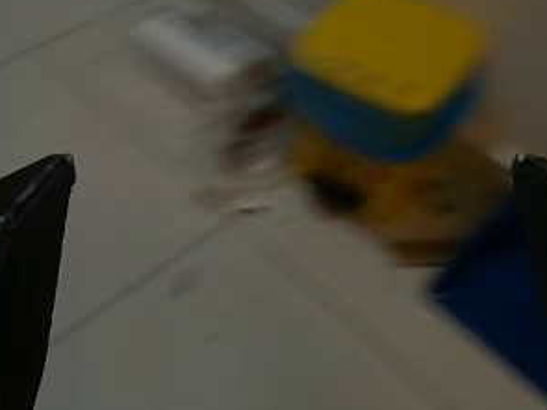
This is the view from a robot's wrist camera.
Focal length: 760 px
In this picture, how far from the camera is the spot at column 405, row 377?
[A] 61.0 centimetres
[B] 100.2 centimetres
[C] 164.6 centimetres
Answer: B
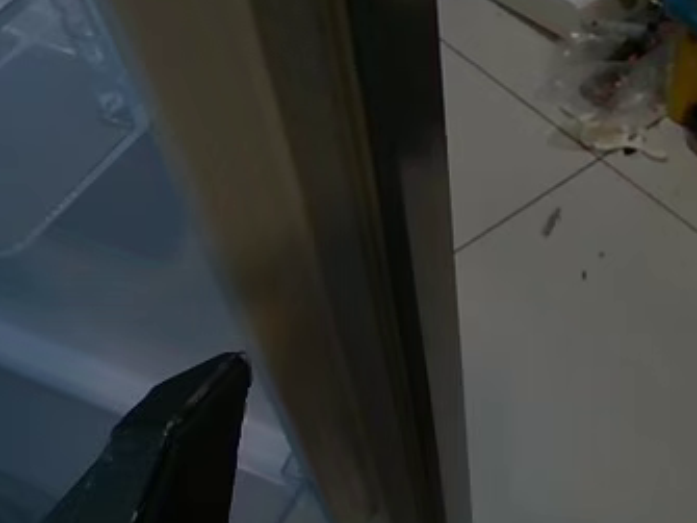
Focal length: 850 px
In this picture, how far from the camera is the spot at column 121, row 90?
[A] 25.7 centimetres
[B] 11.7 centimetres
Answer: A
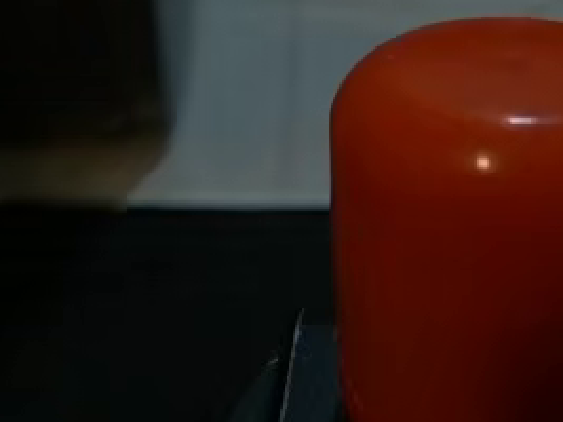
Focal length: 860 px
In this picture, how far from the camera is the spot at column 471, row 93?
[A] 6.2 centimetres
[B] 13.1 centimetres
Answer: A
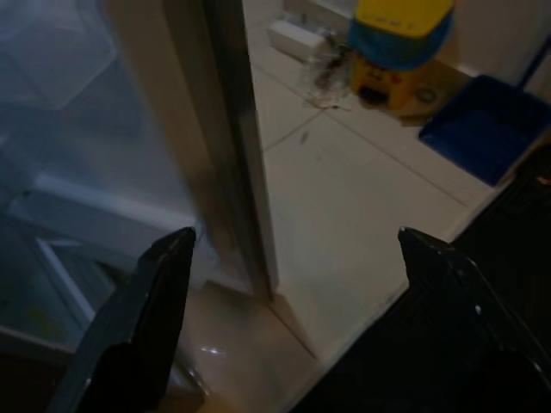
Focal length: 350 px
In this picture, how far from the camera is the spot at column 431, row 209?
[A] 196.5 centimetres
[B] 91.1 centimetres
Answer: B
